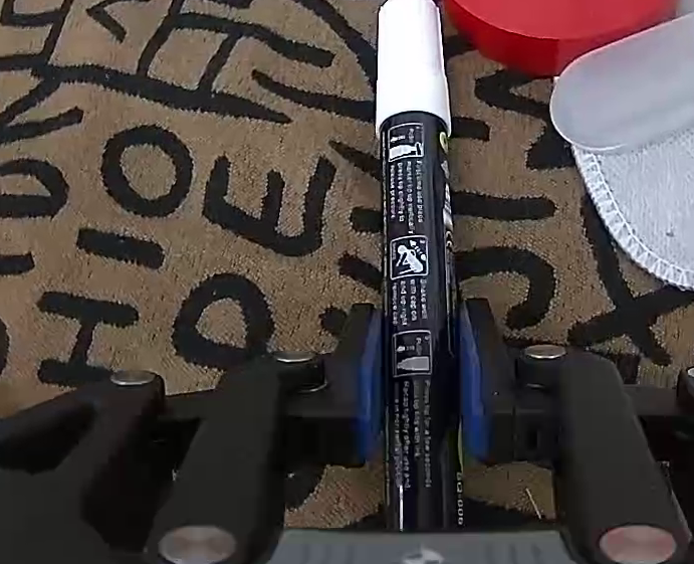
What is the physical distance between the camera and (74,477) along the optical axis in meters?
0.073

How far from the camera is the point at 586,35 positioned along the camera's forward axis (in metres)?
0.163

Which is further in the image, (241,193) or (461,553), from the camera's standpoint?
(241,193)

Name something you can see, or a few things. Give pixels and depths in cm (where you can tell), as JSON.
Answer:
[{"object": "black marker", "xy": [413, 143], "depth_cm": 14.7}, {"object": "brown cloth", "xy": [19, 122]}]

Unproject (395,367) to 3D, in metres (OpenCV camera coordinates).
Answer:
(0.008, 0.015, 0.129)

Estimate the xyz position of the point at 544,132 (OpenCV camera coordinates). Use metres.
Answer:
(0.047, -0.035, 0.173)

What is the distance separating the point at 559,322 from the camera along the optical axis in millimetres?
154

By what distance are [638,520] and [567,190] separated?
0.366 feet

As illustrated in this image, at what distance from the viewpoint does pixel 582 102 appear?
6.58 inches

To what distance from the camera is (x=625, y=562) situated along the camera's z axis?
6.1 cm

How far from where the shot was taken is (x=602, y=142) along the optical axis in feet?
0.545

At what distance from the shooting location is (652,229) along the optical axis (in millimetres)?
158

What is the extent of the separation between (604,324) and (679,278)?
0.020m

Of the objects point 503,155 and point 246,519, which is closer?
point 246,519

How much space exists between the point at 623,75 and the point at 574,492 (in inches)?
4.87

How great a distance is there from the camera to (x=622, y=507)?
0.069 metres

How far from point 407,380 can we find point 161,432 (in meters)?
0.049
